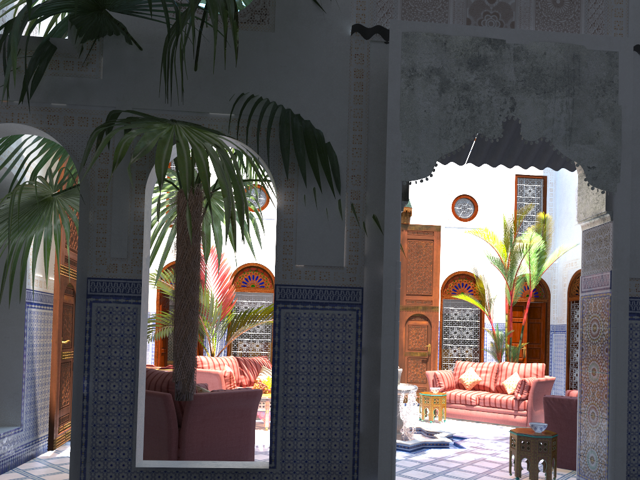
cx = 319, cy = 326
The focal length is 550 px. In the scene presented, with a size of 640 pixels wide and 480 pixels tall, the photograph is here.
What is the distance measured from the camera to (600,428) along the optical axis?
9.19ft

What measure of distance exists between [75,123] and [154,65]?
1.65 ft

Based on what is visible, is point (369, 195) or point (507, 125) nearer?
point (369, 195)

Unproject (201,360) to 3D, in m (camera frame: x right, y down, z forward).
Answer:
(-1.31, 0.37, 6.04)

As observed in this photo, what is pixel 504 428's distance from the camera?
5.90 metres

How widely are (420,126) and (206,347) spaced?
5.31m

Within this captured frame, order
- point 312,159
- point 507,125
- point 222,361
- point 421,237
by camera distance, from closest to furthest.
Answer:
point 312,159 < point 507,125 < point 222,361 < point 421,237

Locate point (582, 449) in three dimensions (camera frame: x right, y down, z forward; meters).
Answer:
(1.42, 0.66, 2.96)

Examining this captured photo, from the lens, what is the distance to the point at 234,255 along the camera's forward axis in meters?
7.46

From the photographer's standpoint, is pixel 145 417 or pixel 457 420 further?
pixel 457 420

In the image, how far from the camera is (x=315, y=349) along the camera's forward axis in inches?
114

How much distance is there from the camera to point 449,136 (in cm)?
268

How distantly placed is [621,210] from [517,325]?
5.25 metres

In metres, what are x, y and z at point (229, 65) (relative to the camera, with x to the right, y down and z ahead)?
(-0.48, -1.37, 2.88)

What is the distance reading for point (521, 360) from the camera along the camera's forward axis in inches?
307

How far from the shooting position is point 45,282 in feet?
13.1

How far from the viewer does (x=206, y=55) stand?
9.43 feet

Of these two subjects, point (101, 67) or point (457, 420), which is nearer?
point (101, 67)

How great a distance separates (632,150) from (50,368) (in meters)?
4.00

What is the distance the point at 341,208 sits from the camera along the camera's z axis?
291 centimetres

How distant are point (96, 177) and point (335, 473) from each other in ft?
6.49

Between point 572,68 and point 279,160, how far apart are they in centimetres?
154

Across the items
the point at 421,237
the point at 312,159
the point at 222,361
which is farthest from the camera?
the point at 421,237
